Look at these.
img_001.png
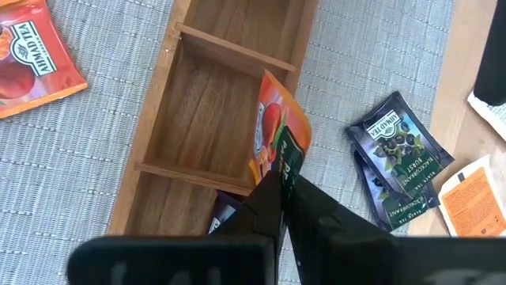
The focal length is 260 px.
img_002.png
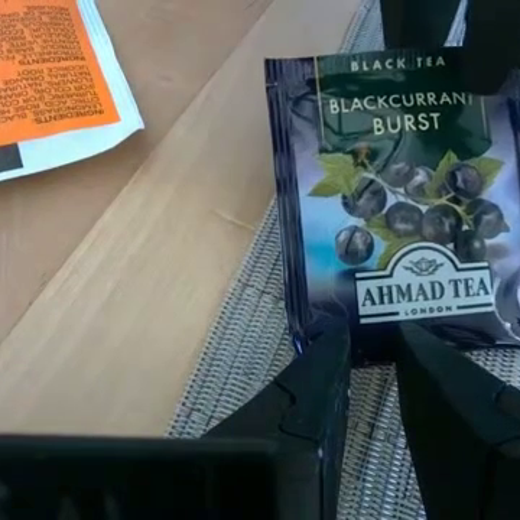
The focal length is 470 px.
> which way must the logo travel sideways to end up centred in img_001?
right
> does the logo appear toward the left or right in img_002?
right
